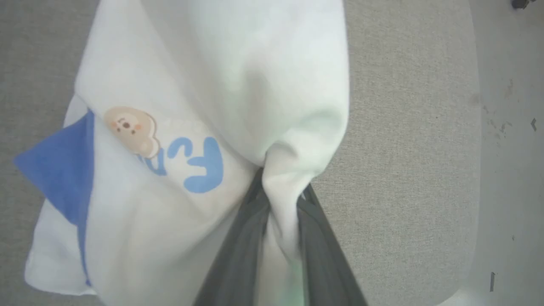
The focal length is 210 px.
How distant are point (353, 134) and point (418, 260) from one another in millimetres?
146

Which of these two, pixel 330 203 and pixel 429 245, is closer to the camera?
pixel 330 203

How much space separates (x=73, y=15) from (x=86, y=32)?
0.046ft

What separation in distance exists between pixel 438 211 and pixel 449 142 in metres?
0.075

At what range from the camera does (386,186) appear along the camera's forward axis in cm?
19.6

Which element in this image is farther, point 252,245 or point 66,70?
point 66,70

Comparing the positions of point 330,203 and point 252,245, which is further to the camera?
point 330,203

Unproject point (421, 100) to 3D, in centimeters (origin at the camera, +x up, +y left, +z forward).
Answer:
(5.3, -15.3, 21.3)

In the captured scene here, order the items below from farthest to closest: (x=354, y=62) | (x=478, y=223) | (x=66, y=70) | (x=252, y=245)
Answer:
(x=478, y=223) → (x=354, y=62) → (x=66, y=70) → (x=252, y=245)

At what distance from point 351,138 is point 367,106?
0.036 meters

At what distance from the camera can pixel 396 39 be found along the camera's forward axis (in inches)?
8.19

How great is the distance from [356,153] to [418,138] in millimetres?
78

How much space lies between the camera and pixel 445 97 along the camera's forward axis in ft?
0.734

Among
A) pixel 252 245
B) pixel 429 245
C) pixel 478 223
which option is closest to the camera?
pixel 252 245

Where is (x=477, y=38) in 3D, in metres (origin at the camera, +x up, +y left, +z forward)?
(0.144, -0.260, 0.254)

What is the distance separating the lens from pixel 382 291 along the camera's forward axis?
0.636ft

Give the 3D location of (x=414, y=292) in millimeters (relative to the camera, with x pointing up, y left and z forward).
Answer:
(-141, -143, 205)

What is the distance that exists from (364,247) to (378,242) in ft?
0.054

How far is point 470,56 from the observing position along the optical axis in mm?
243

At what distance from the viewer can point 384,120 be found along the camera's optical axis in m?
0.198

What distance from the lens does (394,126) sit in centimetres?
20.1

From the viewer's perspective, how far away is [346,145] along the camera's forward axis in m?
0.184

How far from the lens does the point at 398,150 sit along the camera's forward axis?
0.660 ft
